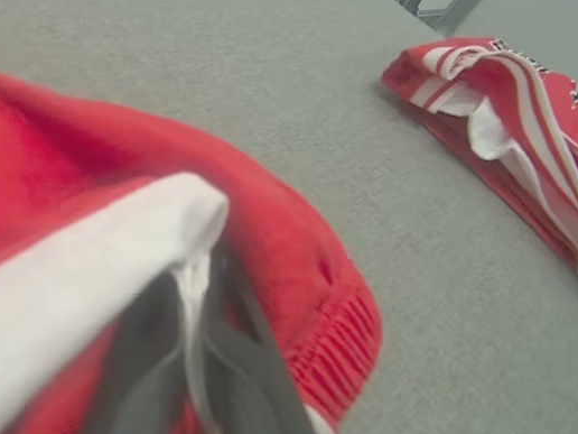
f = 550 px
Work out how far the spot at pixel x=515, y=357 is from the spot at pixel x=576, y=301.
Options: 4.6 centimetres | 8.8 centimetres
8.8 centimetres

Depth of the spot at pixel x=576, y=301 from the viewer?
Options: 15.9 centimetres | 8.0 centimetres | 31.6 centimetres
31.6 centimetres

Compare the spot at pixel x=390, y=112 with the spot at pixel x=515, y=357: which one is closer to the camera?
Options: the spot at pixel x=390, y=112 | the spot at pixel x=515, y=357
the spot at pixel x=515, y=357

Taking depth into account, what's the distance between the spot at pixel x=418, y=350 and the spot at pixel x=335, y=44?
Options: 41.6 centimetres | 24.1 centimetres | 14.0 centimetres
24.1 centimetres

